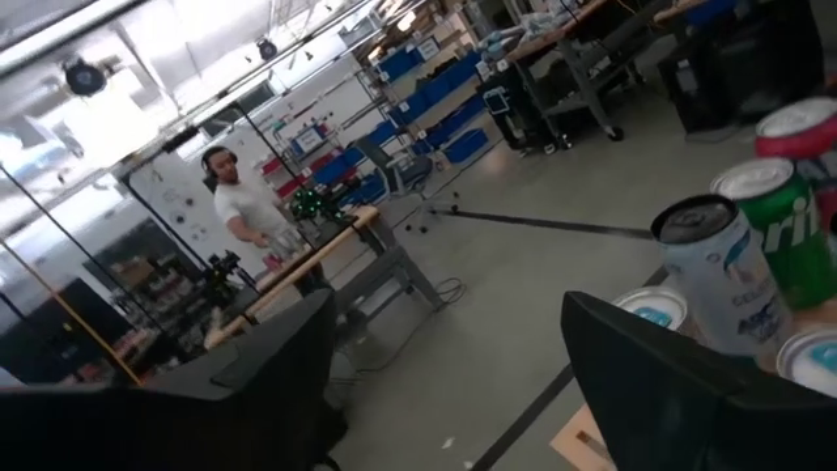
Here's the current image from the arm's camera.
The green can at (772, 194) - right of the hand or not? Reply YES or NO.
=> YES
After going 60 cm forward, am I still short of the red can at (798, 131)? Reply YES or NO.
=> NO
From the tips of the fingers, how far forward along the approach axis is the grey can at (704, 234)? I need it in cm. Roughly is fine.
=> 16 cm
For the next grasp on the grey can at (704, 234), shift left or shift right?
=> right
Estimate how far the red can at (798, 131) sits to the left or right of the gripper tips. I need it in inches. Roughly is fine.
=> 12 in right
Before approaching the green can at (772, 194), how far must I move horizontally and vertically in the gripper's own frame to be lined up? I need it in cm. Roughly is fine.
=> 25 cm right, then 2 cm down
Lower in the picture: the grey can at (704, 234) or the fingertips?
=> the fingertips
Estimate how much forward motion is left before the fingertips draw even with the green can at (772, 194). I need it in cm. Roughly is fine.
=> 21 cm
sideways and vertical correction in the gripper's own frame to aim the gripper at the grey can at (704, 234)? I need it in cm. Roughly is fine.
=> 17 cm right, then 4 cm down
